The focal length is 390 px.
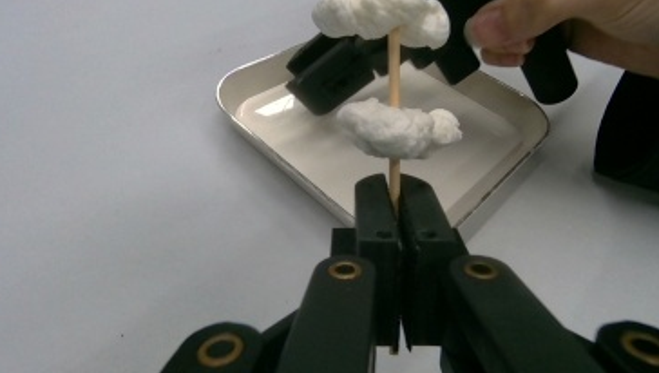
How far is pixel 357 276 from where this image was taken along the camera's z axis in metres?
0.07

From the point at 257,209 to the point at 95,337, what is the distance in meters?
0.08

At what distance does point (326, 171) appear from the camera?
0.20 meters

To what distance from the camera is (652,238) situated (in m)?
0.19

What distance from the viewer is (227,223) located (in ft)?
0.59

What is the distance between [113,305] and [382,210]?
11.8 centimetres

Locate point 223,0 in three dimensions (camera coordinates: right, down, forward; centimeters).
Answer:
(-8.6, -15.2, 32.4)

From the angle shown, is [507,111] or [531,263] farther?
[507,111]

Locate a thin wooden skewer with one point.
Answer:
[395,76]

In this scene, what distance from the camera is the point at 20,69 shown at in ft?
0.79

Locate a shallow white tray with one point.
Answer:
(498, 140)

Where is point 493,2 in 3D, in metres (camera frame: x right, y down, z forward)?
(0.067, -0.075, 0.155)

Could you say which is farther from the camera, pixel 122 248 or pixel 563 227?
pixel 563 227

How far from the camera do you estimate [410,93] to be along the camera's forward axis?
25.5cm

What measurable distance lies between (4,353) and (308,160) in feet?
0.46

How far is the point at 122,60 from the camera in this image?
0.26 metres

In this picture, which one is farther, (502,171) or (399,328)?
(502,171)

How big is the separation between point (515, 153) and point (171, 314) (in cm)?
19.5

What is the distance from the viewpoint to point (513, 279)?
0.07 meters
